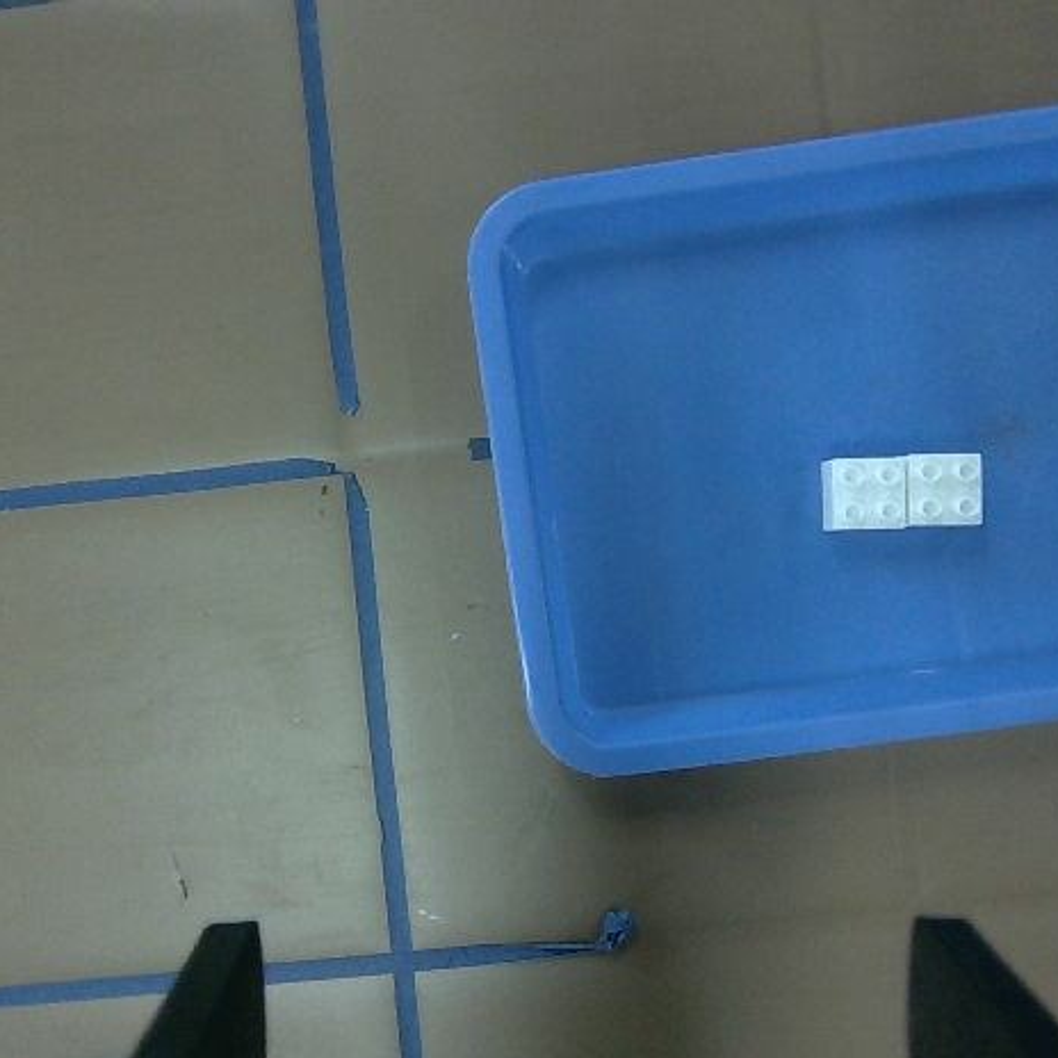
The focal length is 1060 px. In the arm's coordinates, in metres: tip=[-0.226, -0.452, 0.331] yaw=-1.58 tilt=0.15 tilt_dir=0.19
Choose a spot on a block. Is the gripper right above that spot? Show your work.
Block: pixel (860, 489)
Where the gripper would land: (565, 701)
Error right in the image ≈ 0.134 m
Error up in the image ≈ 0.093 m
Image right, in the arm's axes = (cos(yaw), sin(yaw)) = (cos(-1.58), sin(-1.58)) = (-0.009, -1.000)
Image up, in the arm's axes = (-sin(yaw), cos(yaw)) = (1.000, -0.009)
Move = error right × image right + error up × image up = 0.134 × (-0.009, -1.000) + 0.093 × (1.000, -0.009) = (0.092, -0.135) m
Target = tip + move = (-0.226, -0.452) + (0.092, -0.135) = (-0.134, -0.587) m
Length of the move = √(0.092² + (-0.135)²) = 0.163 m
Lined up (within 0.02 m)? 0.163 ≥ 0.02, so no
